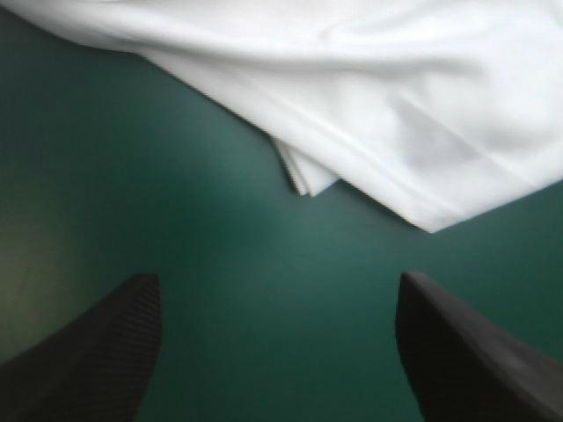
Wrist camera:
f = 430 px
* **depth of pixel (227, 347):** 252 mm
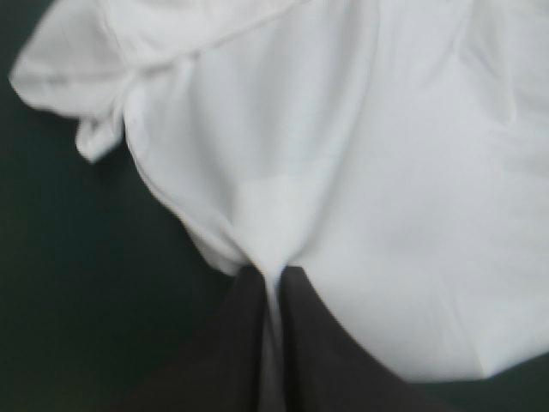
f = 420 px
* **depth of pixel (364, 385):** 65 mm
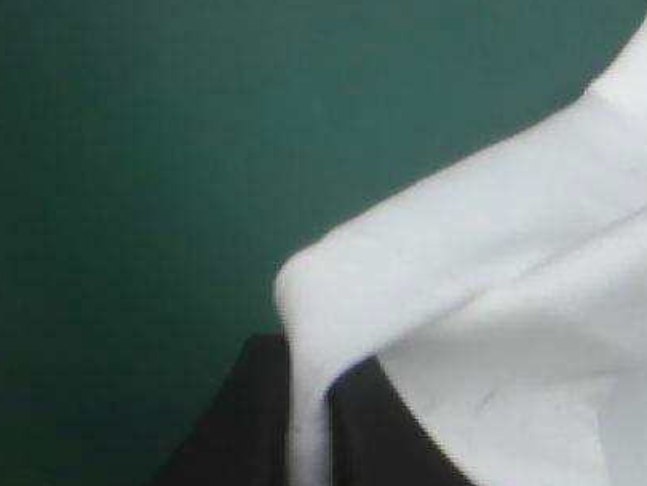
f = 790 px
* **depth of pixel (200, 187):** 310 mm
